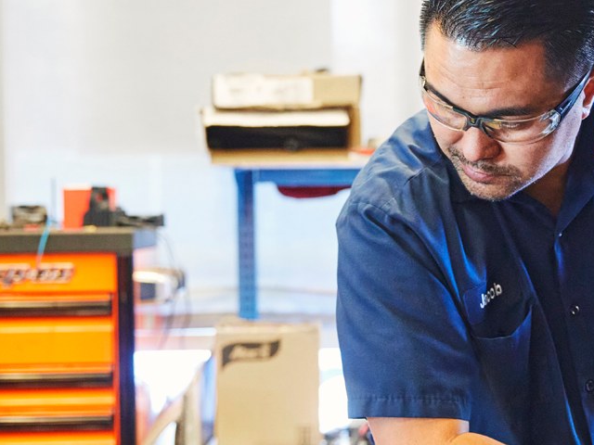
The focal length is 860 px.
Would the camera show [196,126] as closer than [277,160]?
No

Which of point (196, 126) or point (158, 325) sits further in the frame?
point (196, 126)

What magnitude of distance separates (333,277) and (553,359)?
7.31 ft

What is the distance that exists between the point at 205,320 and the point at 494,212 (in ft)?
7.57

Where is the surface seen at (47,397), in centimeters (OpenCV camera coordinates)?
(-54, 38, 190)

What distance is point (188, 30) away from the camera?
325cm

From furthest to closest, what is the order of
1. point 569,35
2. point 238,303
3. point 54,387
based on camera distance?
1. point 238,303
2. point 54,387
3. point 569,35

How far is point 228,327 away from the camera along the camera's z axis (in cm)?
213

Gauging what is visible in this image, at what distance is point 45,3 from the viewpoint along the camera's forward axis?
129 inches

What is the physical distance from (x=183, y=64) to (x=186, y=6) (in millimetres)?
219

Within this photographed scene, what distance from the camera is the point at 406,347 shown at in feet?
3.07

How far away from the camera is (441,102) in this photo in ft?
2.94

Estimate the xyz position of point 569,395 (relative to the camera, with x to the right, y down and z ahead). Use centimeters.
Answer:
(35, 22, 108)

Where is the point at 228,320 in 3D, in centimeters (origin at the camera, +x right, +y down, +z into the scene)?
(-19, 27, 239)

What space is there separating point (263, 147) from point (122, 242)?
26.4 inches

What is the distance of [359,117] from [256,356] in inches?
30.5

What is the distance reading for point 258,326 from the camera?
213 cm

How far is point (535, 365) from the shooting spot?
3.52 feet

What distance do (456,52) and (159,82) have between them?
251 cm

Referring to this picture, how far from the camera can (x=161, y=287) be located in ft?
7.30

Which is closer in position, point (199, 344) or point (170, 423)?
point (170, 423)

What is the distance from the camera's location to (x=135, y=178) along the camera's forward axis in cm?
326

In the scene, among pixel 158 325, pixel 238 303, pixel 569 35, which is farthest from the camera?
pixel 238 303
